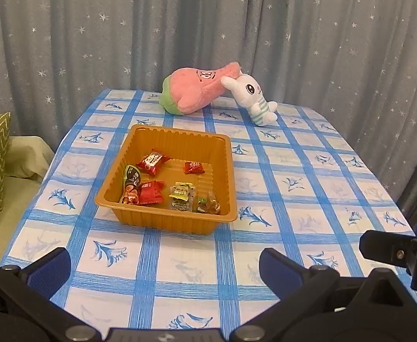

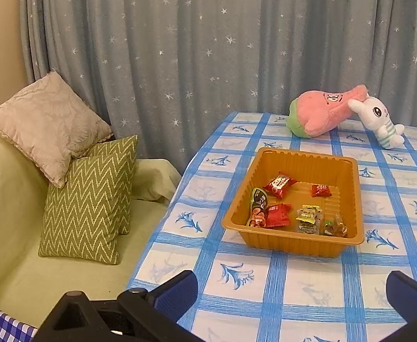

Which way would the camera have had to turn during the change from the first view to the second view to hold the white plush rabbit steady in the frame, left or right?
Right
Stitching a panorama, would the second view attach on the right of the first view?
No
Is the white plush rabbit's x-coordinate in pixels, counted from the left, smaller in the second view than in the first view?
No
